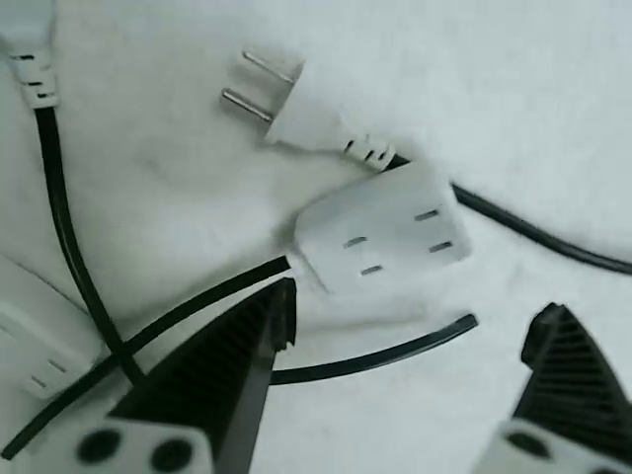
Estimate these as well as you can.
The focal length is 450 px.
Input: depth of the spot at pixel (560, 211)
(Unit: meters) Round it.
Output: approximately 0.16 m
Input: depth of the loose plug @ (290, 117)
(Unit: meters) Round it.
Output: approximately 0.13 m
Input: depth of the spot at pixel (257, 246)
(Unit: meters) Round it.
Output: approximately 0.17 m
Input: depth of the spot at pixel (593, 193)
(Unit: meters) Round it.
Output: approximately 0.15 m
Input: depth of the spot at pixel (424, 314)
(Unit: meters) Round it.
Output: approximately 0.18 m
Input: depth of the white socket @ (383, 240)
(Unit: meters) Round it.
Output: approximately 0.14 m
